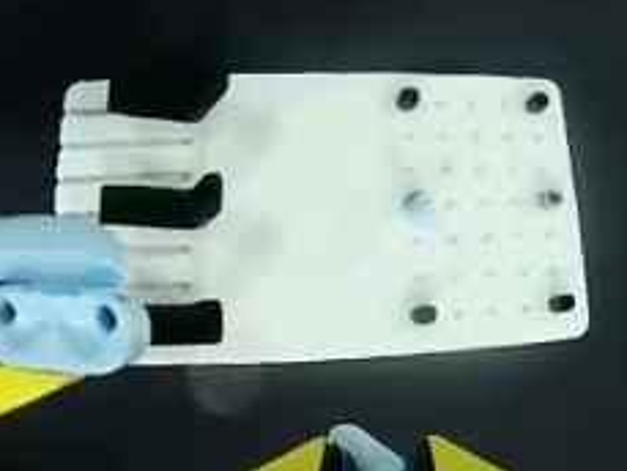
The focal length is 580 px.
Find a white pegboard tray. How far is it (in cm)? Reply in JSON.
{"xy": [390, 201], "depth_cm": 31.1}
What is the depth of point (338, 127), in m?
0.313
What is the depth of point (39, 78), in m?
0.291
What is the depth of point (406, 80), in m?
0.325
